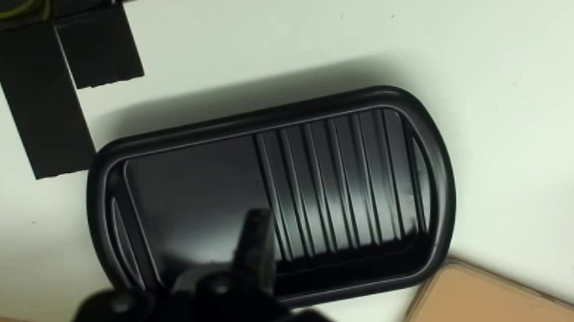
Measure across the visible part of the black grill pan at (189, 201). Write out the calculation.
Actual size ~ 25.6 cm
Edge pixels: (94, 246), (453, 174)
Size in the image = sqrt((453 - 94)**2 + (246 - 174)**2) = 366 px
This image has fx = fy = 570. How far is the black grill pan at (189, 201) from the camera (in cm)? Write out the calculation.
Depth = focal length * actual size / size in the image = 570 * 25.6 / 366 = 39.9 cm
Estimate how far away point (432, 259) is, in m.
0.408
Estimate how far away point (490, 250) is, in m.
0.439
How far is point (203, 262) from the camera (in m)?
0.436
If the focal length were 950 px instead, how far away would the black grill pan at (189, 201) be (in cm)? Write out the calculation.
Depth = focal length * actual size / size in the image = 950 * 25.6 / 366 = 66.4 cm
